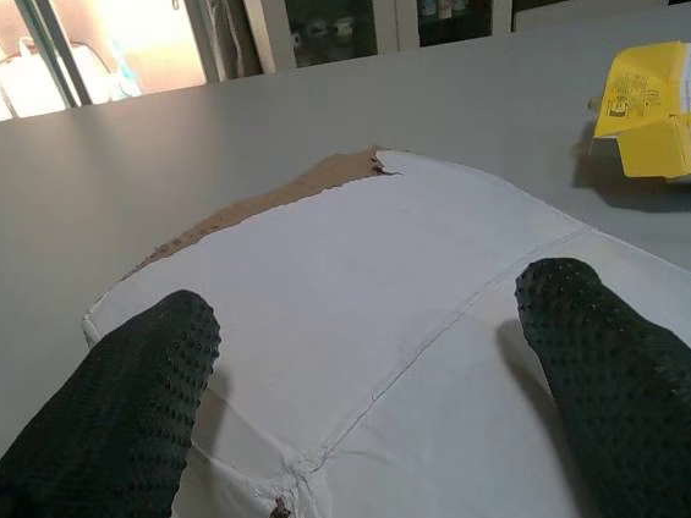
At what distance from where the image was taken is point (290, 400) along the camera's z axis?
0.329 feet

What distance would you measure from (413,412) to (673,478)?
0.04 m

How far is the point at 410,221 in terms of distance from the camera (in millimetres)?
152

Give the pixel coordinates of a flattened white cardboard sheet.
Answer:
(390,346)

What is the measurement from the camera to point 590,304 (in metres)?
0.08

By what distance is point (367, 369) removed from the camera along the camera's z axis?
0.11 m

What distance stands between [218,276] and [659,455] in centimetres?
10.5

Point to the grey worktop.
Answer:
(84, 188)

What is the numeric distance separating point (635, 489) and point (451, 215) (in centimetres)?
10.3

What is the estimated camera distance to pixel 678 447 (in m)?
0.06

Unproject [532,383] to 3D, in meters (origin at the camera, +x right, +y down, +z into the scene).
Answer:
(0.038, 0.025, 0.101)

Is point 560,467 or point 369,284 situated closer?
point 560,467

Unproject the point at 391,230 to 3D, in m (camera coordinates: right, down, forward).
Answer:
(0.014, -0.008, 0.148)

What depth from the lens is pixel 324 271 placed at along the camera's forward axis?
0.13m

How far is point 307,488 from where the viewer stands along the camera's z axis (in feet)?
0.28

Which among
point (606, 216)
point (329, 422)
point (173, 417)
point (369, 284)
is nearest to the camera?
point (173, 417)

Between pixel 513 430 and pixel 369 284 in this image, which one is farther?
pixel 369 284

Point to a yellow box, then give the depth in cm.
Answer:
(658, 108), 25.2 cm

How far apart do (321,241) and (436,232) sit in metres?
0.03

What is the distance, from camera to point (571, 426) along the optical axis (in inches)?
3.19
